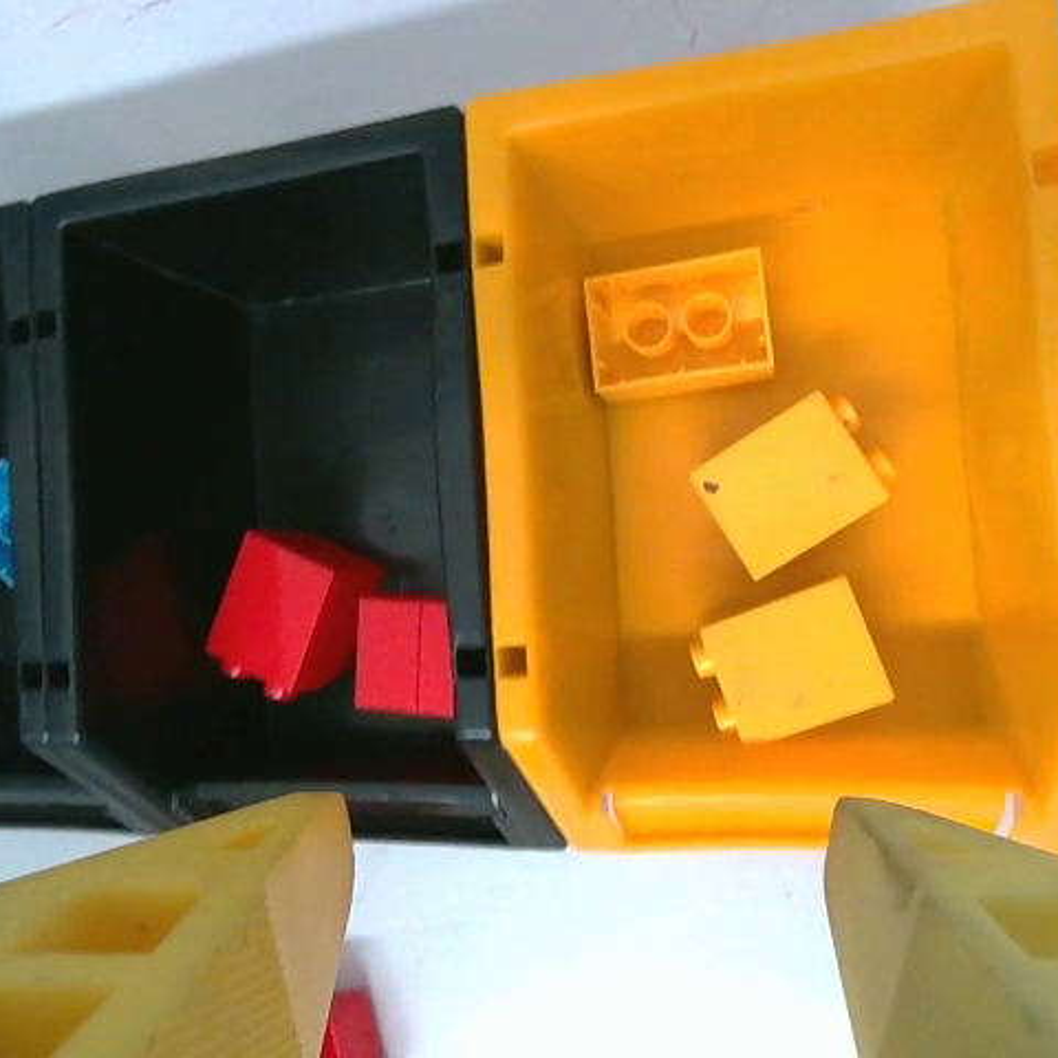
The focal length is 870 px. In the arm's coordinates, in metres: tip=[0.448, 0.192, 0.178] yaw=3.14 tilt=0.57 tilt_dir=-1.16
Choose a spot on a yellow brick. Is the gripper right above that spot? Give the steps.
Yellow brick: pixel (794, 662)
Going straight down, the gripper lands at: (713, 686)
Gap right in the image ≈ 0.020 m
Gap up in the image ≈ 0.007 m
Image right, in the arm's axes = (cos(yaw), sin(yaw)) = (cos(3.14), sin(3.14)) = (-1.000, 0.002)
Image up, in the arm's axes = (-sin(yaw), cos(yaw)) = (-0.002, -1.000)
Move = gap right × image right + gap up × image up = 0.020 × (-1.000, 0.002) + 0.007 × (-0.002, -1.000) = (-0.020, -0.007) m
Goal = tip + move = (0.448, 0.192) + (-0.020, -0.007) = (0.428, 0.185) m
Distance to move = √((-0.020)² + (-0.007)²) = 0.021 m
Lined up (within 0.02 m)? 0.021 ≥ 0.02, so no
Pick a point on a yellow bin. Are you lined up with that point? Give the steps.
Yellow bin: pixel (893, 159)
Going straight down, the gripper lands at: (713, 686)
Gap right in the image ≈ 0.045 m
Gap up in the image ≈ 0.129 m
Image right, in the arm's axes = (cos(yaw), sin(yaw)) = (cos(3.14), sin(3.14)) = (-1.000, 0.002)
Image up, in the arm's axes = (-sin(yaw), cos(yaw)) = (-0.002, -1.000)
Move = gap right × image right + gap up × image up = 0.045 × (-1.000, 0.002) + 0.129 × (-0.002, -1.000) = (-0.045, -0.129) m
Goal = tip + move = (0.448, 0.192) + (-0.045, -0.129) = (0.403, 0.063) m
Distance to move = √((-0.045)² + (-0.129)²) = 0.137 m
Lined up (within 0.02 m)? 0.137 ≥ 0.02, so no
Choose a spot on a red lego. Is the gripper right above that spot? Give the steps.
Red lego: pixel (285, 622)
Going straight down, the gripper lands at: (713, 686)
Gap right in the image ≈ -0.122 m
Gap up in the image ≈ 0.014 m
Image right, in the arm's axes = (cos(yaw), sin(yaw)) = (cos(3.14), sin(3.14)) = (-1.000, 0.002)
Image up, in the arm's axes = (-sin(yaw), cos(yaw)) = (-0.002, -1.000)
Move = gap right × image right + gap up × image up = -0.122 × (-1.000, 0.002) + 0.014 × (-0.002, -1.000) = (0.122, -0.014) m
Goal = tip + move = (0.448, 0.192) + (0.122, -0.014) = (0.570, 0.178) m
Distance to move = √(0.122² + (-0.014)²) = 0.123 m
Lined up (within 0.02 m)? 0.123 ≥ 0.02, so no
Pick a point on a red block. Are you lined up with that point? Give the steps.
Red block: pixel (353, 1003)
Going straight down, the gripper lands at: (713, 686)
Gap right in the image ≈ -0.116 m
Gap up in the image ≈ -0.107 m
Image right, in the arm's axes = (cos(yaw), sin(yaw)) = (cos(3.14), sin(3.14)) = (-1.000, 0.002)
Image up, in the arm's axes = (-sin(yaw), cos(yaw)) = (-0.002, -1.000)
Move = gap right × image right + gap up × image up = -0.116 × (-1.000, 0.002) + (-0.107) × (-0.002, -1.000) = (0.116, 0.107) m
Goal = tip + move = (0.448, 0.192) + (0.116, 0.107) = (0.564, 0.299) m
Distance to move = √(0.116² + 0.107²) = 0.158 m
Lined up (within 0.02 m)? 0.158 ≥ 0.02, so no
